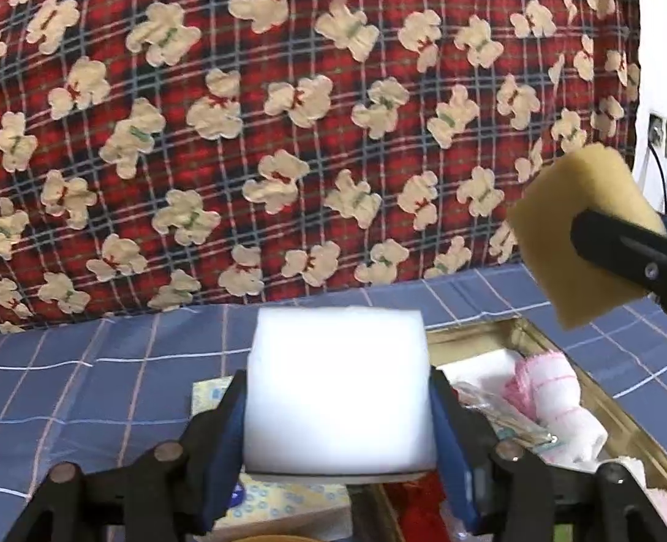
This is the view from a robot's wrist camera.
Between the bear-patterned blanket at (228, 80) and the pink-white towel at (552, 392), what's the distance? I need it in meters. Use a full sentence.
A string stretched from the bear-patterned blanket at (228, 80) to the pink-white towel at (552, 392) would measure 0.414 m.
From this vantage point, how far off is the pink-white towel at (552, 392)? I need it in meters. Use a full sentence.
The pink-white towel at (552, 392) lies at roughly 0.240 m from the camera.
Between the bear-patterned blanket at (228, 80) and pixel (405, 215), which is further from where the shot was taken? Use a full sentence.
From the camera's viewpoint, the farther of pixel (405, 215) and the bear-patterned blanket at (228, 80) is pixel (405, 215).
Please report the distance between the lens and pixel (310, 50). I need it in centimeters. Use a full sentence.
Seen from the camera, pixel (310, 50) lies at a depth of 35.4 cm.
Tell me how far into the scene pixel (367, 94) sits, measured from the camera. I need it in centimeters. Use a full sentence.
The range from the camera to pixel (367, 94) is 39.4 cm.
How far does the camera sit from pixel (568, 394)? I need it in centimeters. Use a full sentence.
Along the camera's viewing axis, pixel (568, 394) is 23.5 cm out.
